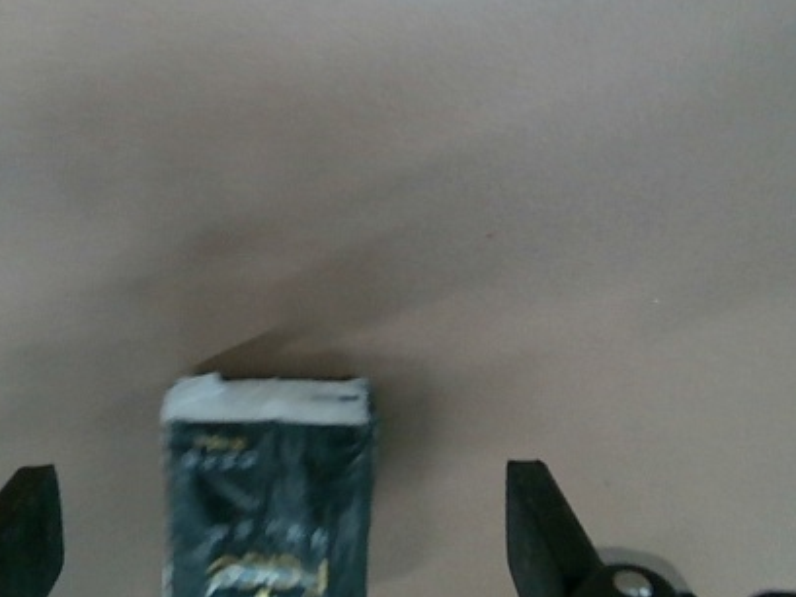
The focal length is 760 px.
fingertip advance needed to reach the black packet: 25 mm
